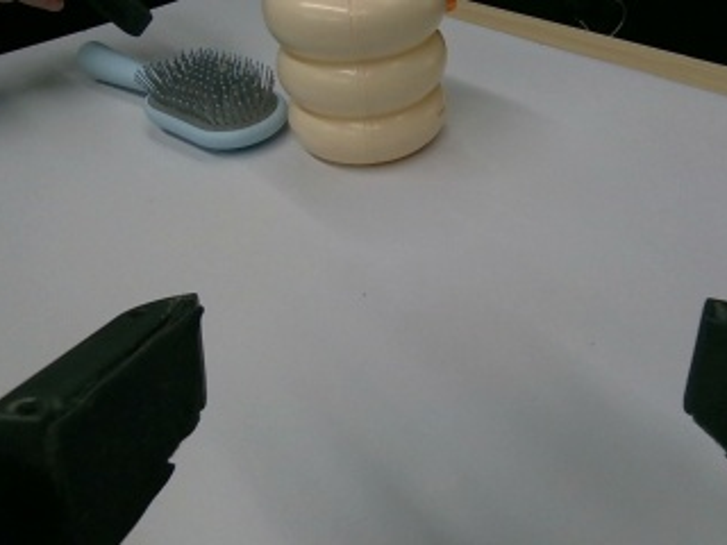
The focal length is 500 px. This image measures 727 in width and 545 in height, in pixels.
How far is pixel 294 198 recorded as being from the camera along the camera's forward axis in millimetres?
296

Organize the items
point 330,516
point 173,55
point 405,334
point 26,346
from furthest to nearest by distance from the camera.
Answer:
point 173,55, point 26,346, point 405,334, point 330,516

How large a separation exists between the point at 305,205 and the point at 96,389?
233mm

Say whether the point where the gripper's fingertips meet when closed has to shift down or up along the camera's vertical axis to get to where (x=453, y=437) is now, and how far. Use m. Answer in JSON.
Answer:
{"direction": "down", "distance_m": 0.055}

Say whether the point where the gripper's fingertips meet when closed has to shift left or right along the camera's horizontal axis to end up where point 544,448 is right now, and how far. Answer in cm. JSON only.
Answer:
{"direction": "right", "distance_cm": 4.9}

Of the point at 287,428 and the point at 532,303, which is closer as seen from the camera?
the point at 287,428

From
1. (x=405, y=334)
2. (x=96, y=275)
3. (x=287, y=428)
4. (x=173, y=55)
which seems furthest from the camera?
(x=173, y=55)

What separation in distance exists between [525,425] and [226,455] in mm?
113

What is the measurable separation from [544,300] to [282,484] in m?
0.134

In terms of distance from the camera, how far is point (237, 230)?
28.2cm

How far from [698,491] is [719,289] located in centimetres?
9.8

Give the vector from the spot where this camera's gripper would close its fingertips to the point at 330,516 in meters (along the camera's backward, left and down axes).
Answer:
(-0.057, 0.027, 0.077)

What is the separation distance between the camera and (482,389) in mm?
193

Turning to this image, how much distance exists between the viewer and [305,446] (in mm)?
188

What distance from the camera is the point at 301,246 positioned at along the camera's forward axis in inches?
10.46

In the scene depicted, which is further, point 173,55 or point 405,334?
point 173,55

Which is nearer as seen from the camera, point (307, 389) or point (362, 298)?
point (307, 389)

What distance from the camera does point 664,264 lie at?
225 mm

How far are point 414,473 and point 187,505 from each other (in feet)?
0.267

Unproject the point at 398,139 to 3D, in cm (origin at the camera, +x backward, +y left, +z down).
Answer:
(-29.1, -2.1, -7.9)

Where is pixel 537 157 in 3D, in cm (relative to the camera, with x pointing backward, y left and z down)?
(-29.7, -10.7, -7.0)

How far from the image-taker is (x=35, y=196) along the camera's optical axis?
1.088 feet

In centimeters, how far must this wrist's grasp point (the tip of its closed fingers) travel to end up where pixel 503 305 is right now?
11.9

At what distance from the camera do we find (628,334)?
0.659ft

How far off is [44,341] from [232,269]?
92 millimetres

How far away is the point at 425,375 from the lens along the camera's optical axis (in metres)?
0.201

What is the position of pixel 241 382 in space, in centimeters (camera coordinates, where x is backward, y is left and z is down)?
(-21.1, 5.1, 4.6)
